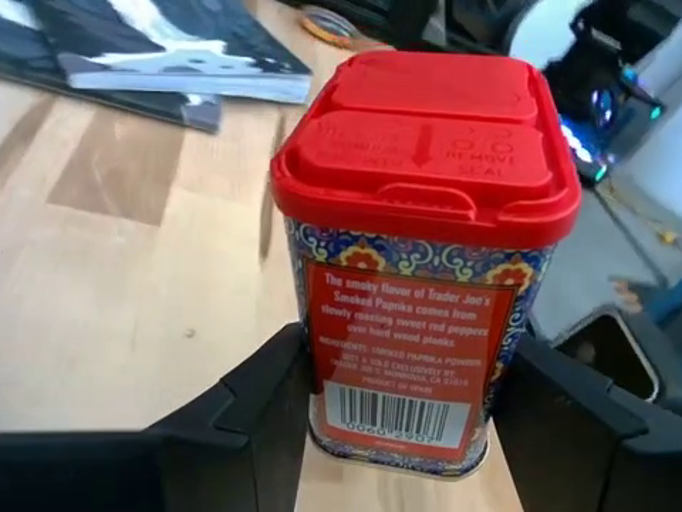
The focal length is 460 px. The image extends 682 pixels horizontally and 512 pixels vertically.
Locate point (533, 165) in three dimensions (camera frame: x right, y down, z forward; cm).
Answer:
(2.7, -1.3, 6.5)

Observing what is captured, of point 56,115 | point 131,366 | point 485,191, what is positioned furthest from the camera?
point 56,115

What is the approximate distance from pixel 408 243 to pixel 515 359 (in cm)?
3.3

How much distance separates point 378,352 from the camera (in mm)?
85

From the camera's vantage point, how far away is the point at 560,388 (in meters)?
0.068

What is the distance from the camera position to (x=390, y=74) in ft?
0.284

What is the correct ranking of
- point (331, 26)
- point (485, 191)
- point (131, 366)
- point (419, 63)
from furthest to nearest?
point (331, 26), point (131, 366), point (419, 63), point (485, 191)

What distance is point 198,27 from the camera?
1.026ft

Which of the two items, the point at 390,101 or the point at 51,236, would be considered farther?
the point at 51,236

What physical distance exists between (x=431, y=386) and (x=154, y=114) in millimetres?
229

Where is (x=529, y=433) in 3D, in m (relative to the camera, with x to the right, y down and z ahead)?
(0.032, 0.030, 0.078)

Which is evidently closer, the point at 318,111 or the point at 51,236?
the point at 318,111

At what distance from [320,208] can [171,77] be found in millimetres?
233

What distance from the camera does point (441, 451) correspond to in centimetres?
10.0

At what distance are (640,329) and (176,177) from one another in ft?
0.752

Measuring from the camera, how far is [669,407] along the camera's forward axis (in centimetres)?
17.8

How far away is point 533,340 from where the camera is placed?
0.087 m

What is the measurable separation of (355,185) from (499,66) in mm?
43

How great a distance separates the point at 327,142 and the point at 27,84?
0.800ft

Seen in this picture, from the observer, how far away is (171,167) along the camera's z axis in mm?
237

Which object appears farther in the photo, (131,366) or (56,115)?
(56,115)

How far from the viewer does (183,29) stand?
0.997 feet

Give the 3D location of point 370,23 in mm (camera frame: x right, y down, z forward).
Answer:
(31, -246, 487)
